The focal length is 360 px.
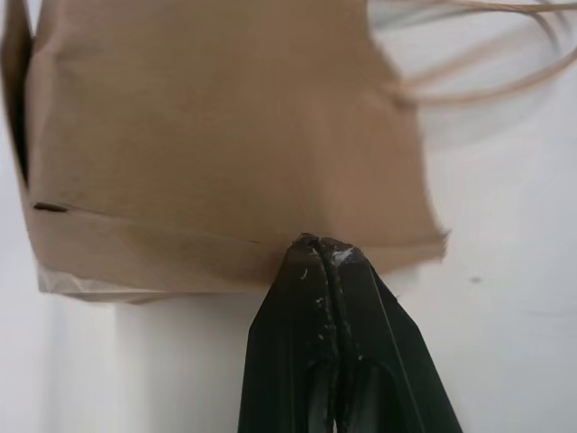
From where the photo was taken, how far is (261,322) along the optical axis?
0.067 metres

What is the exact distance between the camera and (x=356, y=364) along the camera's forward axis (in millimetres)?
57

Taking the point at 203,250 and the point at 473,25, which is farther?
the point at 473,25

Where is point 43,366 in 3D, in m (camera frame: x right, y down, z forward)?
(-0.102, 0.062, 0.148)

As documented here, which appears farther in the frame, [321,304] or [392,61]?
[392,61]

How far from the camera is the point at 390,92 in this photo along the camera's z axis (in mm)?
155

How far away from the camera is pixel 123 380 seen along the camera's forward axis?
0.140 metres

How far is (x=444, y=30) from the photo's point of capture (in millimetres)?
174

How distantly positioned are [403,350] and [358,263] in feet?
0.071

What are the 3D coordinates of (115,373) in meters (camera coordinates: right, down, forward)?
(-0.069, 0.062, 0.142)

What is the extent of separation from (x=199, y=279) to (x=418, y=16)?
17.5 cm

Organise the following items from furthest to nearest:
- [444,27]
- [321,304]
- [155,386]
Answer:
[444,27] → [155,386] → [321,304]

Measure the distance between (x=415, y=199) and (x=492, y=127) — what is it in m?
0.053

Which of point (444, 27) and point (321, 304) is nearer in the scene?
point (321, 304)

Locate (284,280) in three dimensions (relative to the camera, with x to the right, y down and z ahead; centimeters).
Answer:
(-0.1, 1.3, 7.3)

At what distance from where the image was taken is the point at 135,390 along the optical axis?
138mm

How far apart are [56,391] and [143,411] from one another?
0.040m

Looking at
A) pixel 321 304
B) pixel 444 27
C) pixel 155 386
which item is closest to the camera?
pixel 321 304

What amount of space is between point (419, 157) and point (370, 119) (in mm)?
25

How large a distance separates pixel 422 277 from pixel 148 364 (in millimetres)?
110

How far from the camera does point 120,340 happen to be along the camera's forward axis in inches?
5.70

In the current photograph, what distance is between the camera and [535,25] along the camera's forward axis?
6.50 inches

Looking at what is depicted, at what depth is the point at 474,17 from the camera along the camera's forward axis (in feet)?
0.569
